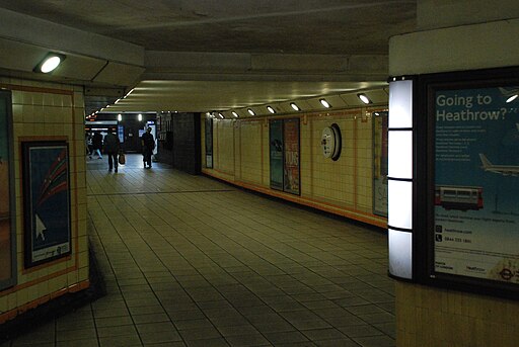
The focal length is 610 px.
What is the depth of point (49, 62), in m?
5.188
